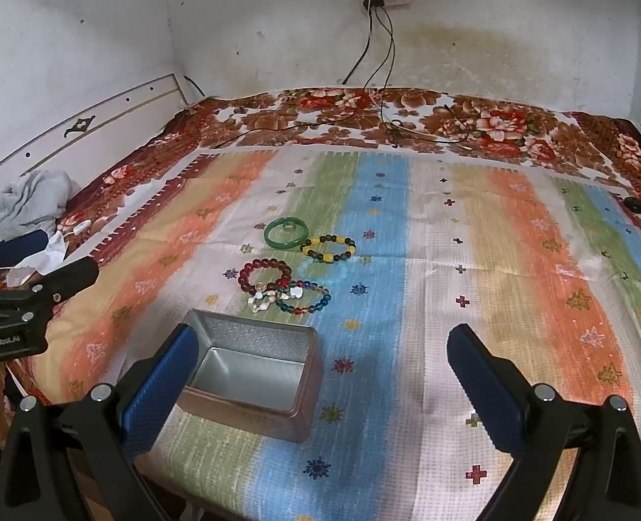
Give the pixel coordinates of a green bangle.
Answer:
[286, 231]

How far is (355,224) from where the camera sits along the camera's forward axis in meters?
0.52

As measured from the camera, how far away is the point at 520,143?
766 mm

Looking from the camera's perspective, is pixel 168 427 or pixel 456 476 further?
pixel 168 427

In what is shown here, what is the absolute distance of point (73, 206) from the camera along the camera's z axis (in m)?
0.68

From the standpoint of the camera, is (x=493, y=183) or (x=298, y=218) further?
(x=493, y=183)

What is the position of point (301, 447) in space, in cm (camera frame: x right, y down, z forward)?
(-1.8, 17.7, 25.1)

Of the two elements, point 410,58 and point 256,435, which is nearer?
point 256,435

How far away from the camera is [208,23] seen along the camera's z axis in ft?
3.27

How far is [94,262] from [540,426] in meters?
0.22

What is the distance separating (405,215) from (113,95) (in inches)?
46.19

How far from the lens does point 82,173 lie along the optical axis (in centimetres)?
79.3

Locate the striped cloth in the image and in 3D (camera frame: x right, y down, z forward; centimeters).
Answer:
(499, 269), at (27.0, 1.7, 40.7)

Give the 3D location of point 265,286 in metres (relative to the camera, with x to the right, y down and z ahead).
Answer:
(-0.077, 0.036, 0.426)

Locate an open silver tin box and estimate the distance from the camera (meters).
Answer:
[253,372], 0.320 meters

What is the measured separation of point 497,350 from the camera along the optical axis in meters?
0.31

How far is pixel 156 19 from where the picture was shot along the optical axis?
93.3 cm

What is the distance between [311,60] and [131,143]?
0.79m

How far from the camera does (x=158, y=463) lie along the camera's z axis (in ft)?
0.76

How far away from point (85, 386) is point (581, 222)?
90.9 centimetres
